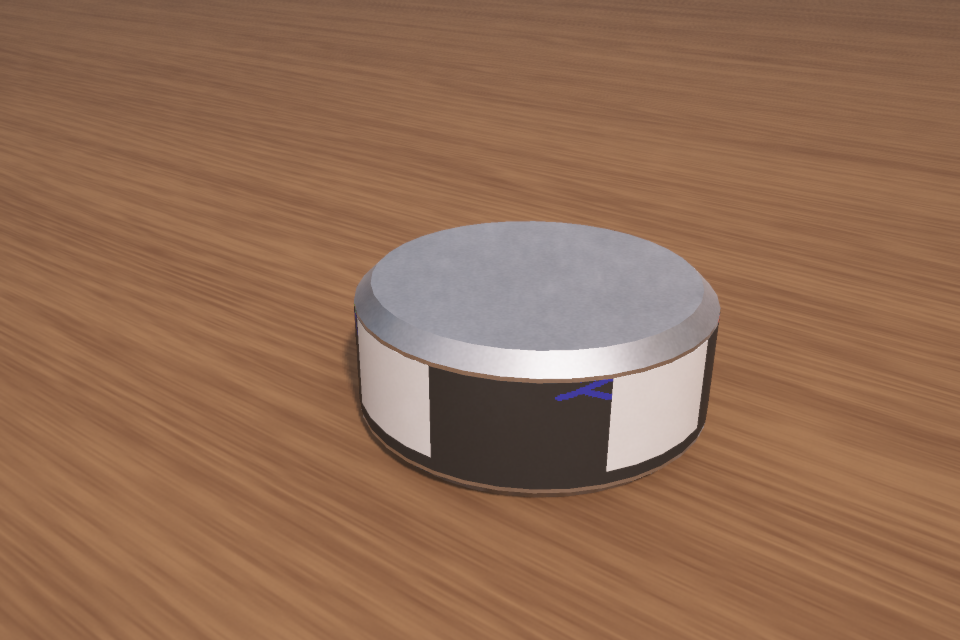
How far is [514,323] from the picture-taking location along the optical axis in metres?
0.187

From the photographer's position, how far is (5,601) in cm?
16.3

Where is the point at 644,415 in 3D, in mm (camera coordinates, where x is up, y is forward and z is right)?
(-20, 184, 34)

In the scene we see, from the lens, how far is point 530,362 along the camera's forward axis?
176mm

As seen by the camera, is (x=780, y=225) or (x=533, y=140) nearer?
(x=780, y=225)

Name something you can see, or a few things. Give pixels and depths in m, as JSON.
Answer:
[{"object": "can", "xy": [535, 356], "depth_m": 0.176}]

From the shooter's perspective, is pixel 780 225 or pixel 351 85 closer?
pixel 780 225

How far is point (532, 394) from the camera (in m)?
0.176

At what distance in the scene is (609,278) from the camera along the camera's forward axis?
209 millimetres

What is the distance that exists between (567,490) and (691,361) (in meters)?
0.037

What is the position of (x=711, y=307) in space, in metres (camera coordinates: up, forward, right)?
(0.003, 0.200, 0.051)

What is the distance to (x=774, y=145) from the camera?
1.506 feet

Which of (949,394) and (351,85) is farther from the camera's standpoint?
(351,85)

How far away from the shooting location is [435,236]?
0.234 m

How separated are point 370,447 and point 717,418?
0.277 feet

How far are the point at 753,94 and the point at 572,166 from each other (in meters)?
0.214

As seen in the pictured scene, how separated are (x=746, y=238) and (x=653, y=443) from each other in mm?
169

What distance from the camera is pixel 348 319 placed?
0.887ft
